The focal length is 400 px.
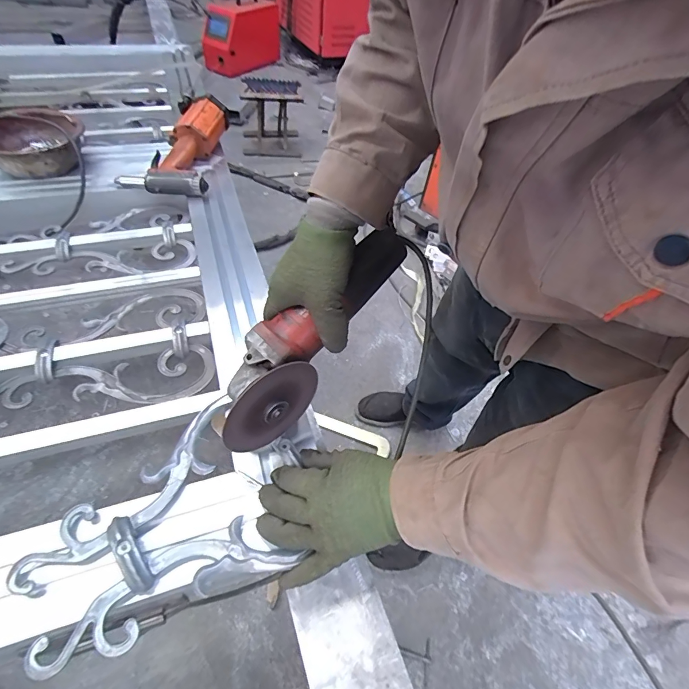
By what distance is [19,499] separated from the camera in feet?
3.351

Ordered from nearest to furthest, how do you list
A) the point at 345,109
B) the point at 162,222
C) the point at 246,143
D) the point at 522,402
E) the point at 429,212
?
the point at 345,109
the point at 522,402
the point at 162,222
the point at 429,212
the point at 246,143

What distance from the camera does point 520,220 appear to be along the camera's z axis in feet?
0.913

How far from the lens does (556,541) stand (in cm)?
26.6

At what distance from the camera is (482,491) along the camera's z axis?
12.35 inches

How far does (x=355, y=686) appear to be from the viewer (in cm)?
41.1

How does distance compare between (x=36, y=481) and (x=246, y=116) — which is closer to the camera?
(x=36, y=481)

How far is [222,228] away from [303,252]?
42.8 cm

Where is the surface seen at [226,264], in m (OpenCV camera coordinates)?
(-0.208, -0.140, 0.708)

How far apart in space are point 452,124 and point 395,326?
1163mm

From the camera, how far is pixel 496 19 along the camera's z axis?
19.6 cm

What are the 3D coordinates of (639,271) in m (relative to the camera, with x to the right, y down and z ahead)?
(0.140, -0.034, 0.190)

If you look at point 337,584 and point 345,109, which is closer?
point 345,109

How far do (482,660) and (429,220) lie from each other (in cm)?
146.8

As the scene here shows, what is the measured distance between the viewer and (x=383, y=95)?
14.58 inches

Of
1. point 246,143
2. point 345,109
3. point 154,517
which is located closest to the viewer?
point 345,109

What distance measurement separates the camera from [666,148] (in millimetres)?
162

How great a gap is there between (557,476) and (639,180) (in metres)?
0.185

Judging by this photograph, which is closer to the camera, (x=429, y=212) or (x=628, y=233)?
(x=628, y=233)

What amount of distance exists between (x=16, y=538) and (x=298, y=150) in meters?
2.210

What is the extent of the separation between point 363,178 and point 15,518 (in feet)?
3.960

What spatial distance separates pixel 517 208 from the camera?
0.894ft

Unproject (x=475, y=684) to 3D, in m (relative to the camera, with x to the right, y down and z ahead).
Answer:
(0.281, 0.728, 0.859)
